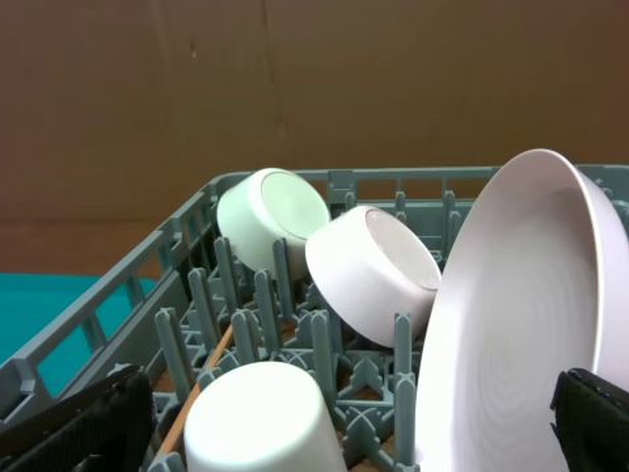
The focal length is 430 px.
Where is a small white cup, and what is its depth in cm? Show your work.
Location: (260, 430)
Endpoints: (188, 416), (329, 416)
Apparent span = 329 - 188 = 141 px
Actual span ~ 5.5 cm
Depth = focal length * actual span / apparent span = 430 * 5.5 / 141 = 16.8 cm
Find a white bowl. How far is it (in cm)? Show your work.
Location: (374, 269)
Endpoints: (334, 221), (421, 330)
Apparent span = sqrt((421 - 334)**2 + (330 - 221)**2) = 139 px
Actual span ~ 10.1 cm
Depth = focal length * actual span / apparent span = 430 * 10.1 / 139 = 31.2 cm
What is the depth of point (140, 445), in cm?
8.9
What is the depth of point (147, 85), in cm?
56.8
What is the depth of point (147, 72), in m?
0.561
